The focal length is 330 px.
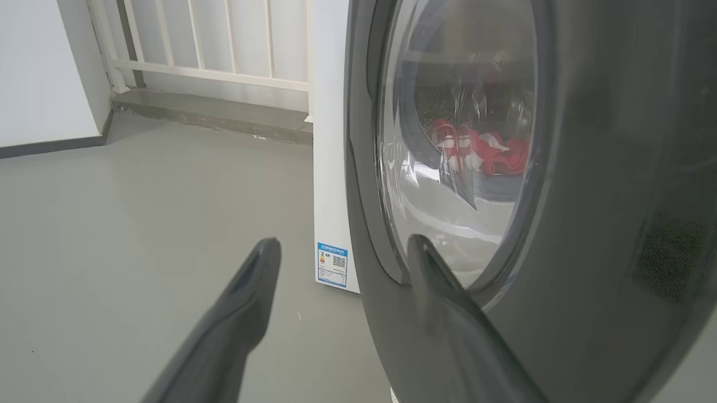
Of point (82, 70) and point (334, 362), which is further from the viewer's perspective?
point (82, 70)

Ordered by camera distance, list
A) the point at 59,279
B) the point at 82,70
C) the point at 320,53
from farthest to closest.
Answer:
the point at 82,70 → the point at 59,279 → the point at 320,53

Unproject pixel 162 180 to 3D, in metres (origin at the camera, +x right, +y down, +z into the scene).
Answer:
(-0.736, -0.078, 1.209)

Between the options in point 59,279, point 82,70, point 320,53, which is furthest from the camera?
point 82,70

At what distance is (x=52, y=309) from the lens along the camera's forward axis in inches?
26.31

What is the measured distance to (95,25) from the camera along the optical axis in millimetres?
1522

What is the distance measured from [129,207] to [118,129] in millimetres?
893

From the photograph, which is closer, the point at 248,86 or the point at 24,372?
the point at 24,372

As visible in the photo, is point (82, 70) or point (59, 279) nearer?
point (59, 279)

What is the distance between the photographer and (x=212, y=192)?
1.145m

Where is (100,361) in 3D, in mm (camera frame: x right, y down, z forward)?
(-484, 300, 577)

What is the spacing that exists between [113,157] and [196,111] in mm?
436

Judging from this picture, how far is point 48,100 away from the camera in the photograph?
4.153 ft

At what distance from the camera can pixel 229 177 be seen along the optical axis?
125.4 cm

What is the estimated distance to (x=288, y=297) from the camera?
2.414 ft

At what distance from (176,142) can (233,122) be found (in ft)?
0.918

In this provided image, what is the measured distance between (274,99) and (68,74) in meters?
0.834

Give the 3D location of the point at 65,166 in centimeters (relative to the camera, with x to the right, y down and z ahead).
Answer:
(-118.6, -14.3, 127.0)

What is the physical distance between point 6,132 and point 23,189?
36.0cm

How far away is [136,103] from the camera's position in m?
1.719

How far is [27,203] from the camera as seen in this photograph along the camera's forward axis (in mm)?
1024

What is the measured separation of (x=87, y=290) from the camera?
2.370 ft

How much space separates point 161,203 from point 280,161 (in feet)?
1.612
